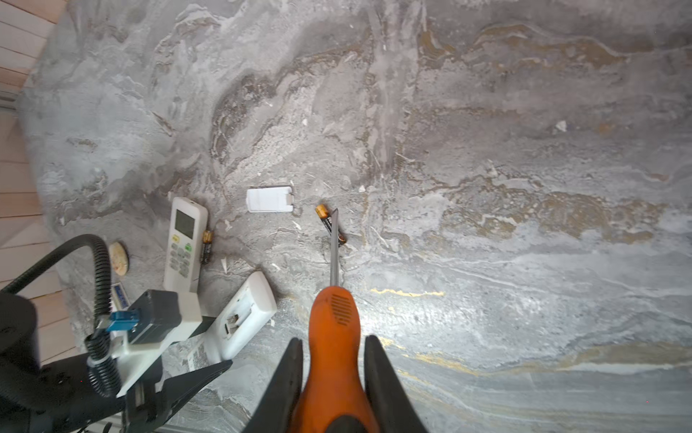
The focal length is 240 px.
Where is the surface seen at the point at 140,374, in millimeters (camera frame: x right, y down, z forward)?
(-172, 137, 219)

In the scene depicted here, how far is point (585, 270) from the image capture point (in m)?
0.161

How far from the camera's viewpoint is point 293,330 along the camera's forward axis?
273 millimetres

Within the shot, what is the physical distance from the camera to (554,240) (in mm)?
167

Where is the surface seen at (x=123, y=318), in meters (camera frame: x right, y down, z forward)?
(-0.169, 0.081, 0.198)

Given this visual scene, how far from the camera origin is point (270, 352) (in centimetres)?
29.2

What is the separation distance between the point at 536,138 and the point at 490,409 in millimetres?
199

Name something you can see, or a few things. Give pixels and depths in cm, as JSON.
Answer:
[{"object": "grooved orange screwdriver", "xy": [333, 311], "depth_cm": 9.6}]

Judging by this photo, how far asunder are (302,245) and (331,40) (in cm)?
18.7

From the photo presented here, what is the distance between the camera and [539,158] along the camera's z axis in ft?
0.544

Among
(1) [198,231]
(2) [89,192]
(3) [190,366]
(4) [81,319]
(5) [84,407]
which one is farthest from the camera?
(4) [81,319]

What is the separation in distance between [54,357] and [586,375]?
3.133 feet

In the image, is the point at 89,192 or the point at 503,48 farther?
the point at 89,192

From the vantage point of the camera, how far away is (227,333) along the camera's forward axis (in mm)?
288

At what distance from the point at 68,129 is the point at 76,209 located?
0.146 metres

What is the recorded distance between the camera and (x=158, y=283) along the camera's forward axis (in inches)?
15.07

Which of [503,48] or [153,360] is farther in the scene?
[153,360]

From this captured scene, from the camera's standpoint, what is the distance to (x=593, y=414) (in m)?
0.167
